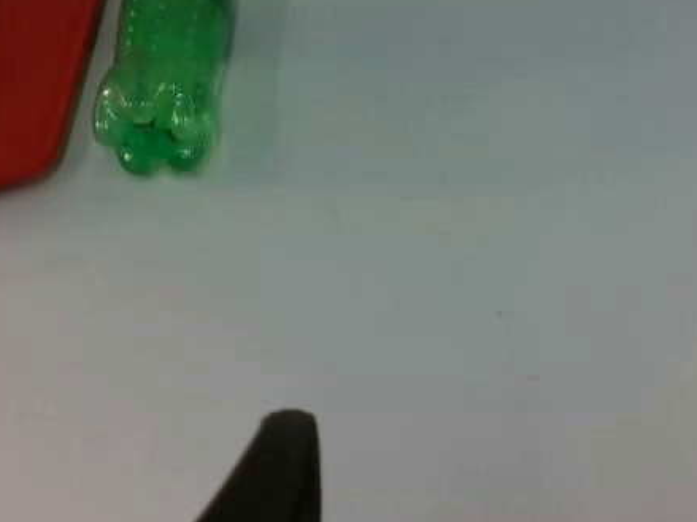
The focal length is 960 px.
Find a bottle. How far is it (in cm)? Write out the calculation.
Location: (156, 108)
Opposite edges: (120, 14), (229, 28)
Apparent size = sqrt((229 - 120)^2 + (28 - 14)^2) = 110 px
True size: about 5.9 cm
Depth = focal length * true size / apparent size = 960 * 5.9 / 110 = 51.5 cm
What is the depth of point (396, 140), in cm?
52.5
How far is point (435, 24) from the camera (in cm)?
58.7
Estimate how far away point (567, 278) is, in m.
0.462
